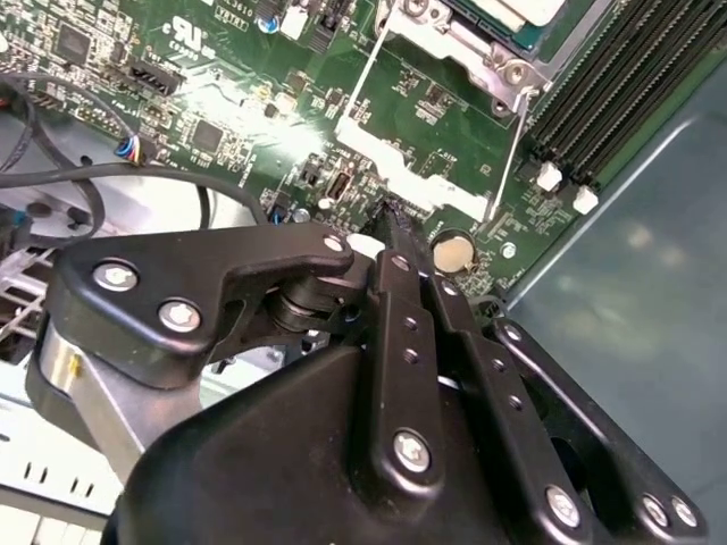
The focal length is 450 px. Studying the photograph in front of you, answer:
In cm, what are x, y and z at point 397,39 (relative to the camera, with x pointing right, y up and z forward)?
(1.4, 8.9, 17.4)

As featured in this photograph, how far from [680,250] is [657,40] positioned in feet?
0.27

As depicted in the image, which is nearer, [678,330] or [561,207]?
[678,330]

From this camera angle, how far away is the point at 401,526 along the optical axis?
0.201 ft

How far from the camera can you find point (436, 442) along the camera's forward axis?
0.07 meters

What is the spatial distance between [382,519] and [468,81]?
168 mm

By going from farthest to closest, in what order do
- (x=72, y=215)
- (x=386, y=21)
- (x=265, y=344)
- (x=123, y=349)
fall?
1. (x=72, y=215)
2. (x=386, y=21)
3. (x=265, y=344)
4. (x=123, y=349)

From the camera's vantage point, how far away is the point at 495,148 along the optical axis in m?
0.20

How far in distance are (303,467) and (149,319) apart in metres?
0.03

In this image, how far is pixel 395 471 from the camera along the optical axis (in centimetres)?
6.0

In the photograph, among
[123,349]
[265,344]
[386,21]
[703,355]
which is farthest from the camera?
[386,21]

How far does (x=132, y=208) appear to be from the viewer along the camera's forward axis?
0.23 meters

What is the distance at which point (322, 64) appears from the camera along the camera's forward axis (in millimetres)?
179

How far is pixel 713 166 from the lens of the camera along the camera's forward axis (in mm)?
161

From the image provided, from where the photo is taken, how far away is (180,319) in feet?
0.23

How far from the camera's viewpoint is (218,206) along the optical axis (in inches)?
8.97

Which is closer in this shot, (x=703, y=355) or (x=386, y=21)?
(x=703, y=355)

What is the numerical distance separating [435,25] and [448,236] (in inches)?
3.55

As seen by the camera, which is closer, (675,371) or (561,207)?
(675,371)

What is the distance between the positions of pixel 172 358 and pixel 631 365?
15.3 centimetres

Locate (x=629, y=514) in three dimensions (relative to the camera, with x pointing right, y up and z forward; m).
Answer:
(0.050, -0.046, 0.083)

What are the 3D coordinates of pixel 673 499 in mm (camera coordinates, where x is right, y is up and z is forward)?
(63, -47, 90)

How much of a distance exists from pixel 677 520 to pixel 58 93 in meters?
0.24
